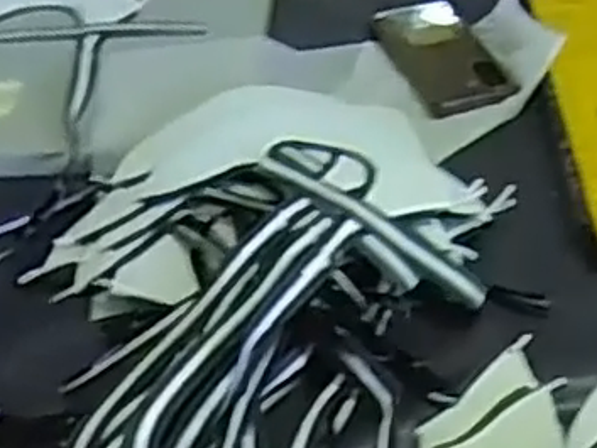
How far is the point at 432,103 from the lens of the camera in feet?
2.697

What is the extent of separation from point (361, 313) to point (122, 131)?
0.284 m

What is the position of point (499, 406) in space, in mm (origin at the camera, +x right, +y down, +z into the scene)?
(110, 100, 556)

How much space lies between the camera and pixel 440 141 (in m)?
0.781

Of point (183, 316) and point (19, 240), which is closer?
point (183, 316)

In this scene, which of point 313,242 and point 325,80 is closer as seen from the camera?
point 313,242

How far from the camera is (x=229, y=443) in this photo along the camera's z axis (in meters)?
0.549

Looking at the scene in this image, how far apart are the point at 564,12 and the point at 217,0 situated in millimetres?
311

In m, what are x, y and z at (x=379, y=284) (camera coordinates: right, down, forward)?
(0.050, 0.038, 0.638)

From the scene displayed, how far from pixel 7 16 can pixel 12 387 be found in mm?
437

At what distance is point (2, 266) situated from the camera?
0.711m

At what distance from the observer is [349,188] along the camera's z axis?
2.222 feet

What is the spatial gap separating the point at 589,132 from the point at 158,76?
1.159ft

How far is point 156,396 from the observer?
559 mm

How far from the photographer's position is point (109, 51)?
0.895 meters

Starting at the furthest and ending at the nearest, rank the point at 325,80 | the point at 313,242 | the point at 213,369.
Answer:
1. the point at 325,80
2. the point at 313,242
3. the point at 213,369

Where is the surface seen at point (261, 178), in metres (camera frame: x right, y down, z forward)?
(-0.024, -0.030, 0.711)

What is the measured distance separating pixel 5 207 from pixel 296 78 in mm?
256

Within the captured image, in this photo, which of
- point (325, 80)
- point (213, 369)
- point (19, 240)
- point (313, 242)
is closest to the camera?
point (213, 369)

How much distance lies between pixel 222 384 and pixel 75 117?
332 millimetres

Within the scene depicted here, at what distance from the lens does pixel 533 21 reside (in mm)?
850

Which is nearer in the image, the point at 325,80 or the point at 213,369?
the point at 213,369

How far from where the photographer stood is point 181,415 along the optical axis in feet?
1.803
